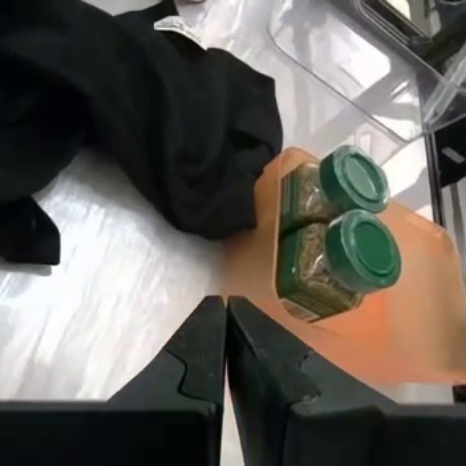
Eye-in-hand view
Is the green-lidded spice jar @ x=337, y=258 too wide for a parallel gripper with a 6 in stroke? (yes/no)
Answer:
No
On the screen, to get to the green-lidded spice jar, which vertical direction does the black cloth @ x=16, y=80 need to take?
Answer:
Down
In the image, to move the black cloth @ x=16, y=80 to the green lid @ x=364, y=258, is the direction down or up?
Answer:
Down
The green-lidded spice jar is the target. Which way does the black cloth @ x=16, y=80 have to move in the image to reach it, right or left?
Answer:
Right
quick one: does the green lid move right or left to get to the black cloth @ x=16, y=80?
Answer:
Left
